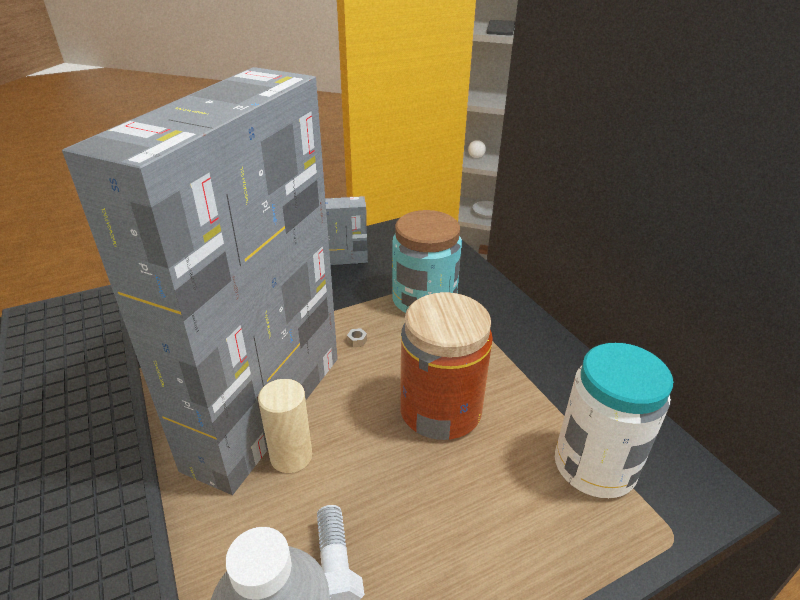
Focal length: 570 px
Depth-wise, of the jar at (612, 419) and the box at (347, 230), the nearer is the jar.
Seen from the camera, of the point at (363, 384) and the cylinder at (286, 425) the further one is the point at (363, 384).
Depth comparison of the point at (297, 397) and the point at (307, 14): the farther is the point at (307, 14).
